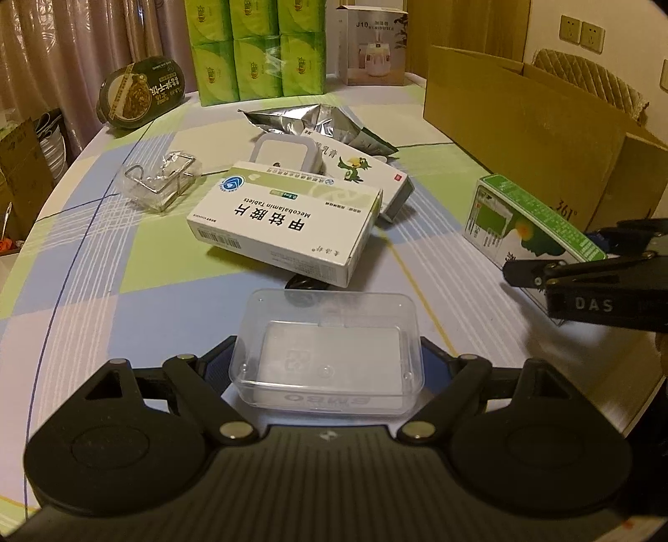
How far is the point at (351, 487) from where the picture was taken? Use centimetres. 4.5
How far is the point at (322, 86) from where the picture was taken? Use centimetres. 51.9
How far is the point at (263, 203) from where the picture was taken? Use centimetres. 20.0
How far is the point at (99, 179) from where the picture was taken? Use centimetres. 33.3
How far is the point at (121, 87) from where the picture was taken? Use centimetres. 39.5
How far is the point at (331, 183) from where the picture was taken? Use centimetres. 20.9
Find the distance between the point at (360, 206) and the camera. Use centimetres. 19.4
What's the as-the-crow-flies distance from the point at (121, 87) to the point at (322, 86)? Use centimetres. 37.9
